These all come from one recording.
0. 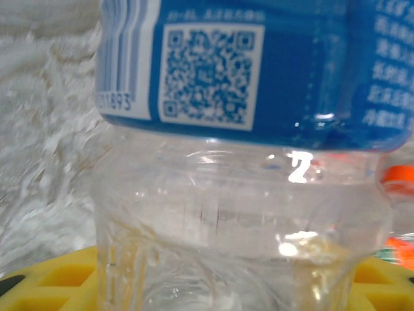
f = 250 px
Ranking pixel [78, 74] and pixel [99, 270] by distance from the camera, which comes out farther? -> Pixel [78, 74].
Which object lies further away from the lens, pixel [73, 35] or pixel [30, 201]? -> Pixel [73, 35].
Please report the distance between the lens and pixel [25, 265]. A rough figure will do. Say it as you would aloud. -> Nine inches.
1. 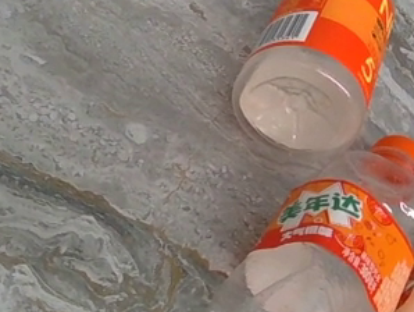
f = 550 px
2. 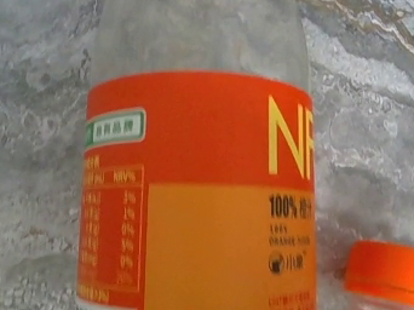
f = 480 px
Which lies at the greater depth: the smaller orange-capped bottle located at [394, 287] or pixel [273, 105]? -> The smaller orange-capped bottle located at [394, 287].
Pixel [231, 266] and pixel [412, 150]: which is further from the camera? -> Pixel [412, 150].
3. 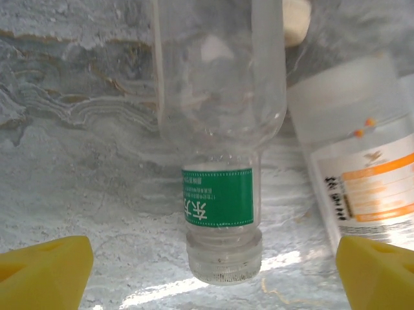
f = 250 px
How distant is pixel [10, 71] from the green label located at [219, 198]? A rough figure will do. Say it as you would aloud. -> Six inches.
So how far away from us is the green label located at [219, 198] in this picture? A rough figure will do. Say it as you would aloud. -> Five inches.
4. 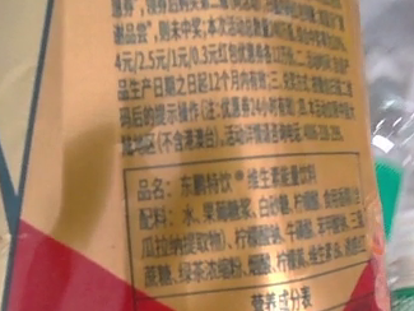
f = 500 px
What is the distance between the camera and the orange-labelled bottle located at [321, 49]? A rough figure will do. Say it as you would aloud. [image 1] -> Nine inches.
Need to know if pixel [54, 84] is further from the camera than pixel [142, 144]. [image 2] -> Yes.
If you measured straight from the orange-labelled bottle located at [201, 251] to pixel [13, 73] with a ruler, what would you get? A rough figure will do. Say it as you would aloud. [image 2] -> Three inches.
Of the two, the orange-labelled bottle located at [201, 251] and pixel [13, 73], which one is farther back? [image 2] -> Pixel [13, 73].
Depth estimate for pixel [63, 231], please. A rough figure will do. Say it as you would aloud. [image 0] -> Nine inches.
